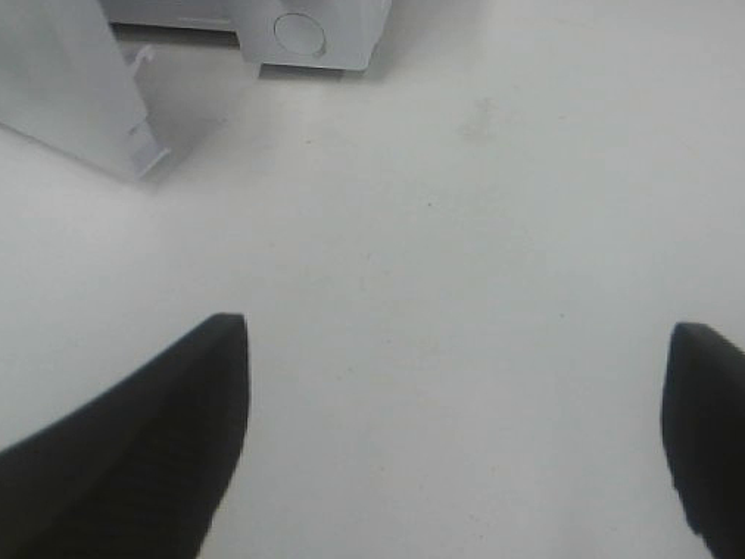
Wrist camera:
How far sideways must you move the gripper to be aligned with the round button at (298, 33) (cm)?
left: 10.6
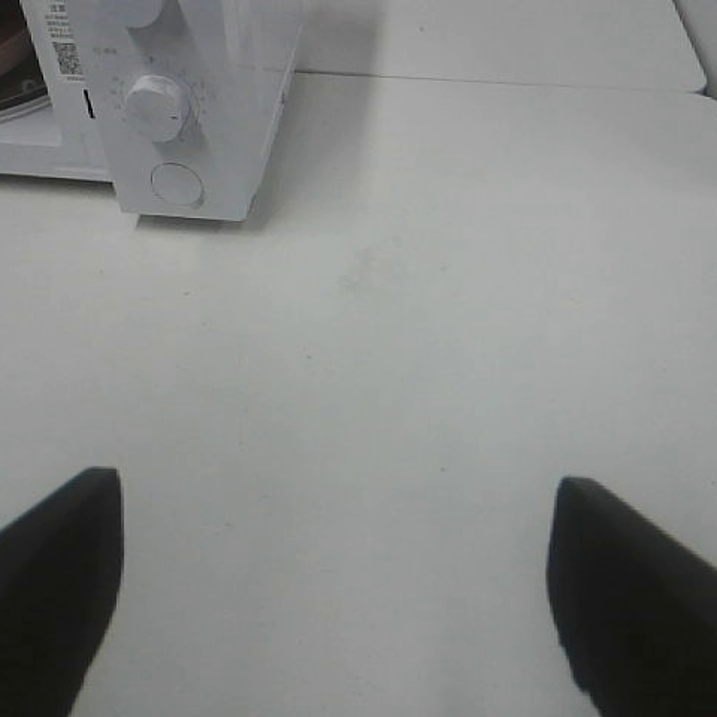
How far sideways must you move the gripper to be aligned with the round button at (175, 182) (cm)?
left: 10.6
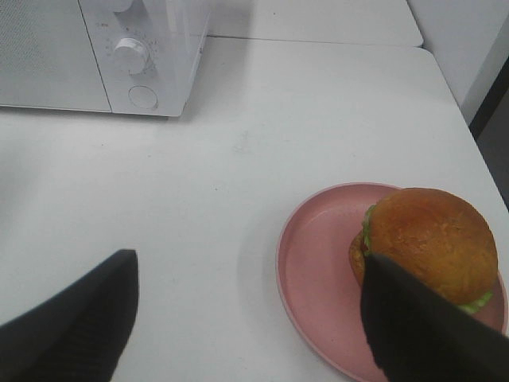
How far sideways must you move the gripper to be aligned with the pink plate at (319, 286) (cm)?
right: 6.3
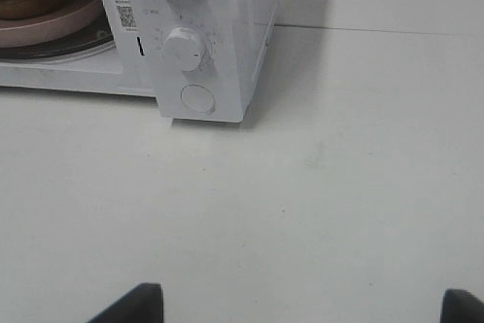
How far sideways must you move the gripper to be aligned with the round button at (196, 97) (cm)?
left: 10.6
